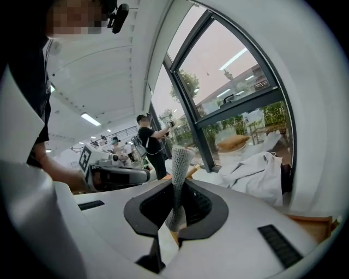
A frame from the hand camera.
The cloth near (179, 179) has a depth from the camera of 9 cm.
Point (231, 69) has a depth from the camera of 45 cm.
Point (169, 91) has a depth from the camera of 125 cm.
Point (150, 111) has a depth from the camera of 236 cm.
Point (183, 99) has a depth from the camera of 97 cm.
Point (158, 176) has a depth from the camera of 136 cm.
